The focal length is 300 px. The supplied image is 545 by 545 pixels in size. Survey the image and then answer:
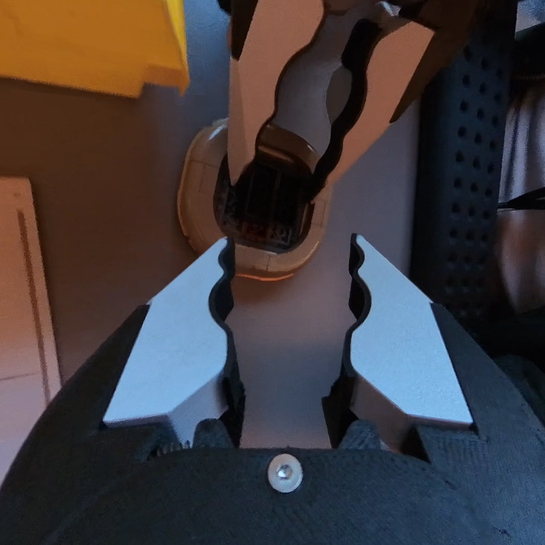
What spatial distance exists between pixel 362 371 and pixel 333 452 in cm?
2.2

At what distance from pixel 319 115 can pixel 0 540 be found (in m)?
0.235

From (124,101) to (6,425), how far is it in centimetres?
17.6

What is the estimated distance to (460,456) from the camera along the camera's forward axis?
54 millimetres

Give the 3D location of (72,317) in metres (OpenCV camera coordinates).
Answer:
(-0.104, 0.023, 0.169)

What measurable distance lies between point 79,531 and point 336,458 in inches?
1.58

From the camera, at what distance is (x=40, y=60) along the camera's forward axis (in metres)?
0.125

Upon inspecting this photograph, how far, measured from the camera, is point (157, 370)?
75 mm

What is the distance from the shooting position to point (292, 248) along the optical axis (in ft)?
0.636

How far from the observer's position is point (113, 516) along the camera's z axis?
0.159ft

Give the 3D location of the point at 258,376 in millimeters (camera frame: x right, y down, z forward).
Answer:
(-7, 73, 213)

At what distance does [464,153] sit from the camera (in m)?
0.242

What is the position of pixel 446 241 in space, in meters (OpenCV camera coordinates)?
(0.153, -0.028, 0.244)

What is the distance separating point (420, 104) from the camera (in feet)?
0.801

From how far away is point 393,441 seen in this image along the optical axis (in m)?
0.065

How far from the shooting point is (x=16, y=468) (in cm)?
6.0
